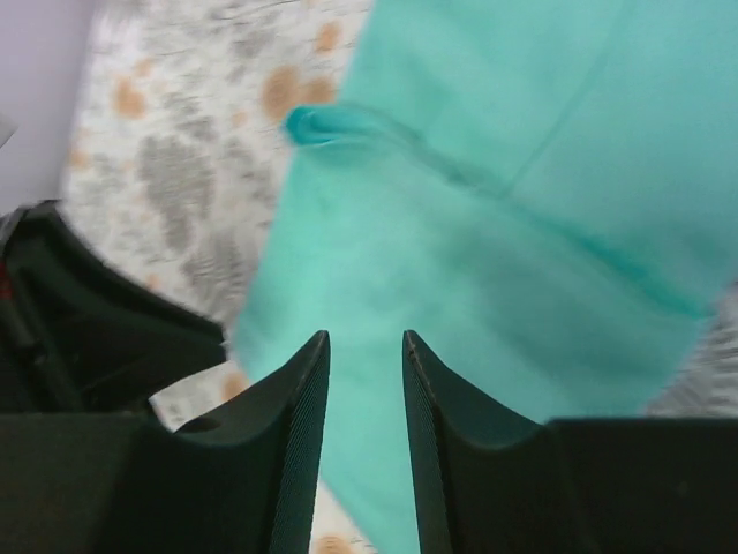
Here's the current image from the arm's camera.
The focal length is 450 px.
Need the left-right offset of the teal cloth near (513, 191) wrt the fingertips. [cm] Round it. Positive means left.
-7
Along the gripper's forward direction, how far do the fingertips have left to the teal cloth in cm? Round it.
9
